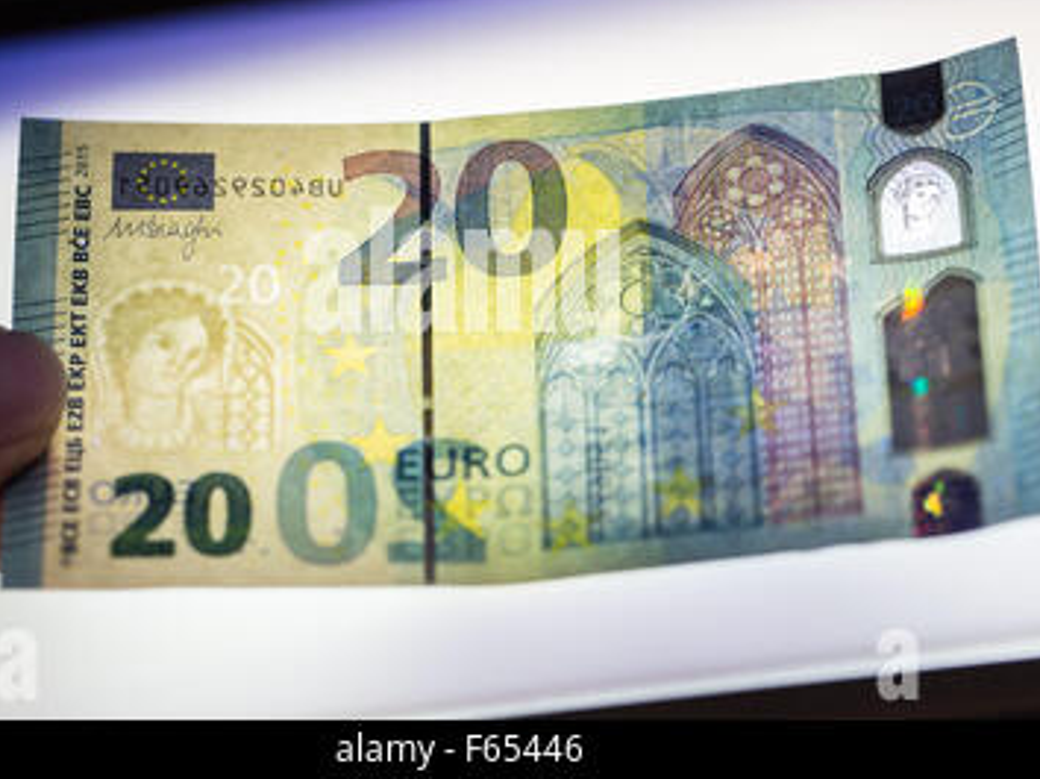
### Please verify whether the lens is less than 5 inches from the 20 euro banknote.
No.

### How long would a straight line from the 20 euro banknote near (533, 333) to the spot at (979, 286) be? Answer in a sentence.
The 20 euro banknote near (533, 333) and the spot at (979, 286) sit about 2.2 inches from each other.

### What distance is the spot at (970, 445) from the camera at? Answer in a sentence.
The spot at (970, 445) is at a depth of 9.5 inches.

### What depth would a depth sensor at the camera report for the spot at (979, 286)? Answer in a sentence.
The estimated depth of the spot at (979, 286) from the camera is 9.6 inches.

### the depth at the spot at (456, 4)? Answer in a sentence.
Relative to the camera, the spot at (456, 4) sits at a depth of 10.3 inches.

### Estimate depth: the spot at (574, 301). Answer in a sentence.
By my estimate, the spot at (574, 301) is 9.8 inches from the camera.

